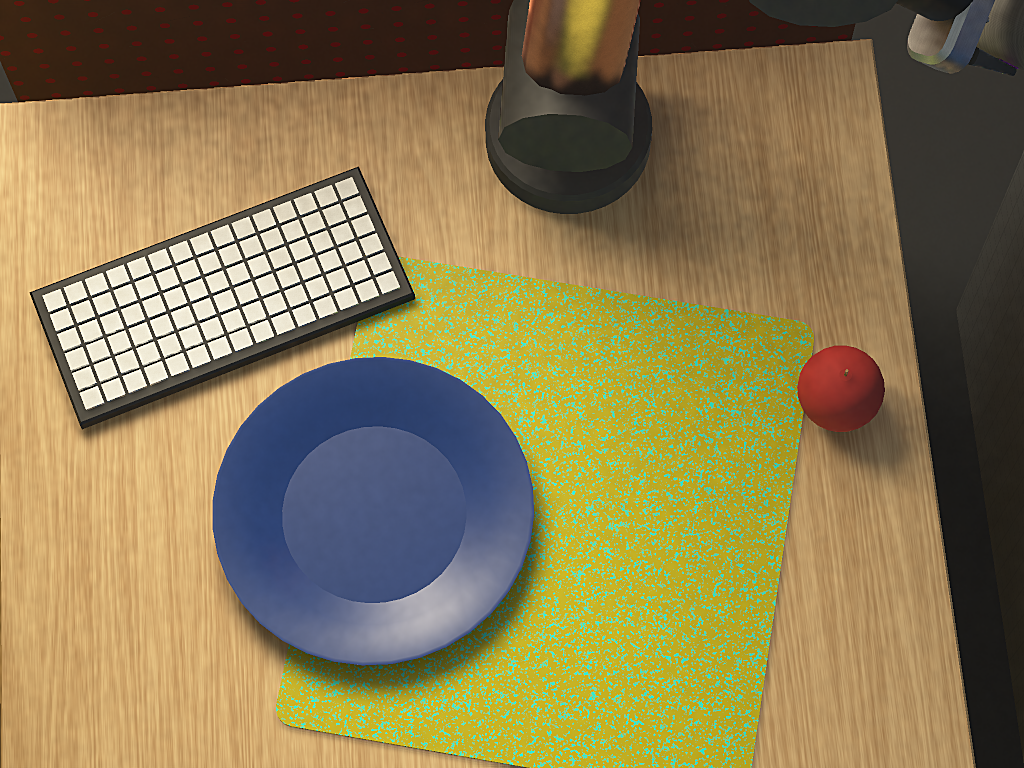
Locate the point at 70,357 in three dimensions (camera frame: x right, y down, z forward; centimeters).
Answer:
(-37.0, -2.2, 209.5)

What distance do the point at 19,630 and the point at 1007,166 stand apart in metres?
1.42

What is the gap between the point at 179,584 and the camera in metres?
2.05

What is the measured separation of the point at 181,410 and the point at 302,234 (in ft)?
0.60

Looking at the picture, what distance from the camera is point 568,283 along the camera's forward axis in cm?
213.4

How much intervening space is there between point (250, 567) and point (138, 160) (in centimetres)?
39.0

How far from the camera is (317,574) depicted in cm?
204.1

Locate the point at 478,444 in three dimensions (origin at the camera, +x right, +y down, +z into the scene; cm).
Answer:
(-2.8, 5.0, 206.9)

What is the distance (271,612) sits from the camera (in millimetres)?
2017

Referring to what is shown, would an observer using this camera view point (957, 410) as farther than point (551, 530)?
Yes

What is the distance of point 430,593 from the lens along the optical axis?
2.03 meters

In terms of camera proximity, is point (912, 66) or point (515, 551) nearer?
point (515, 551)

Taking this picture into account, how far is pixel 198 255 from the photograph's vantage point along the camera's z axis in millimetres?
2128

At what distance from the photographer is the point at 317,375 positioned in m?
2.08

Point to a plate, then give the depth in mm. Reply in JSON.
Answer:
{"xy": [373, 511], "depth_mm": 2059}

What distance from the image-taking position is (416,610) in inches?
79.74

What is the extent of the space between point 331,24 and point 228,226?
0.25 metres

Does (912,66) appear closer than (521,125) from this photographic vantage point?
No
